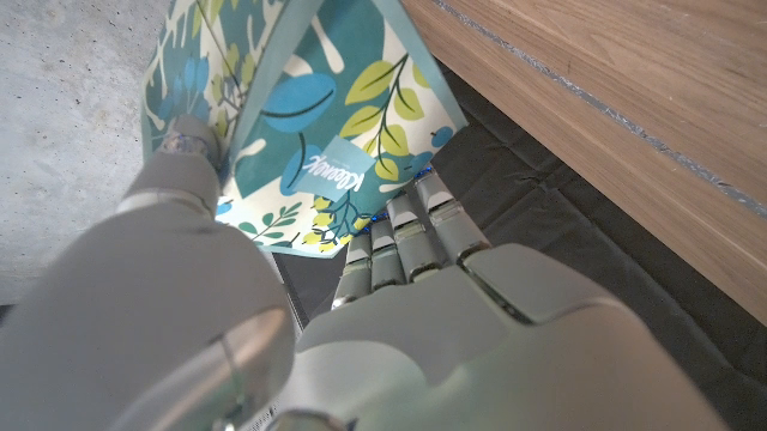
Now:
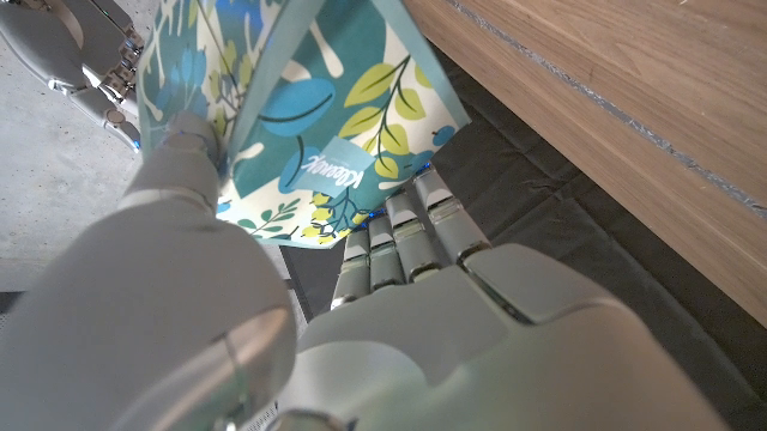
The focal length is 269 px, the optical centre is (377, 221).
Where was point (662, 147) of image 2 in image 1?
[635, 133]
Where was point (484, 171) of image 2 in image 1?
[472, 166]
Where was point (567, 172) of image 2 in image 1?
[550, 164]
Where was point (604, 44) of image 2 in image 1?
[580, 36]
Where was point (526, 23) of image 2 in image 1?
[507, 19]
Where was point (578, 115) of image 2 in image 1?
[558, 107]
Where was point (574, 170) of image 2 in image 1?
[556, 161]
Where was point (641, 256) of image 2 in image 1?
[621, 241]
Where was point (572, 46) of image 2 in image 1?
[550, 39]
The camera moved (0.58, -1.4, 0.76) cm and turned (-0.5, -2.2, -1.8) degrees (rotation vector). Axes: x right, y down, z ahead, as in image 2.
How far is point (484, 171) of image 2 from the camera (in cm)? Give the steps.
In image 1: (472, 166)
Lens distortion: small
Corrected for the turn = (472, 166) rotated by (0.5, 2.2, 1.8) degrees = (486, 166)
Parallax in y = 166 - 171 = -5 px, too small to triangulate
Estimated depth: about 66.3 cm
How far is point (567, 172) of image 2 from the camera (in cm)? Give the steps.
In image 1: (550, 164)
Lens distortion: small
Corrected for the turn = (550, 164) rotated by (0.5, 2.2, 1.8) degrees = (567, 166)
Parallax in y = 166 - 172 = -6 px, too small to triangulate
Estimated depth: about 57.2 cm
